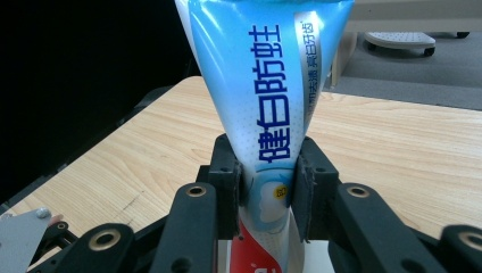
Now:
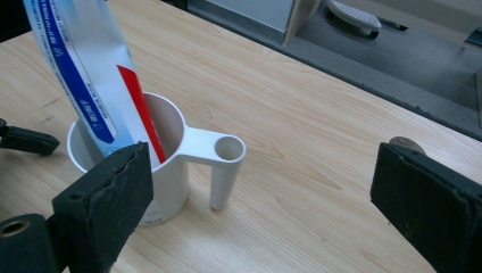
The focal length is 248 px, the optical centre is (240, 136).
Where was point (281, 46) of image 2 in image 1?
[329, 89]
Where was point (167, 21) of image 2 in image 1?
hidden
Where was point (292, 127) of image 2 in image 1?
[411, 181]
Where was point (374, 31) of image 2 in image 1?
[429, 47]
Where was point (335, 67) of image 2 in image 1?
[397, 95]
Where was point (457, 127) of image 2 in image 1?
out of view
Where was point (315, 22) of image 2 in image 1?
[358, 57]
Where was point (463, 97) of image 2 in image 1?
out of view
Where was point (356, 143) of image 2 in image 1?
out of view
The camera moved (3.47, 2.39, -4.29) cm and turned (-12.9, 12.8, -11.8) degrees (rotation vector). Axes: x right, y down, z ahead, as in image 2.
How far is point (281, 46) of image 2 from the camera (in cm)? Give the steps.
Same point in image 1: (329, 89)
Lens distortion: small
With the camera's turn undone = (329, 89) rotated by (12.9, -12.8, 11.8) degrees = (287, 47)
Parallax in x = 287 - 281 = 6 px, too small to triangulate
Estimated depth: about 151.3 cm
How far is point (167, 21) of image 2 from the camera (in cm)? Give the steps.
Same point in image 1: hidden, so can't triangulate
Estimated depth: about 43.1 cm
